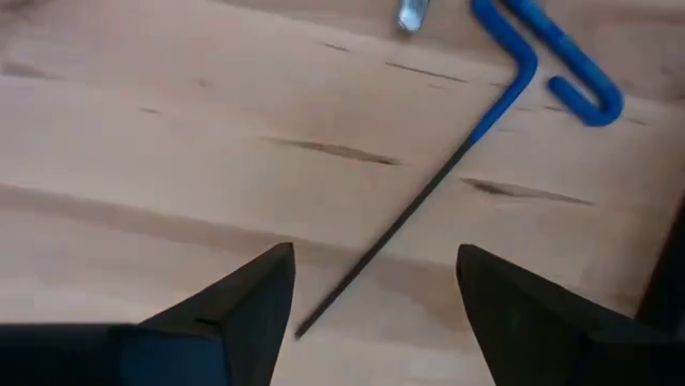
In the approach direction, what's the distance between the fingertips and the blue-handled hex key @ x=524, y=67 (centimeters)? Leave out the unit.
5.4
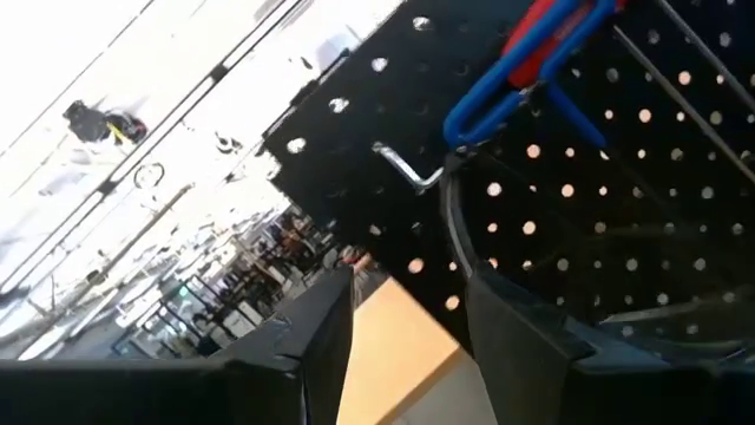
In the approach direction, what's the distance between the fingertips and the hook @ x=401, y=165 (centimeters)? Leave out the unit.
7.4
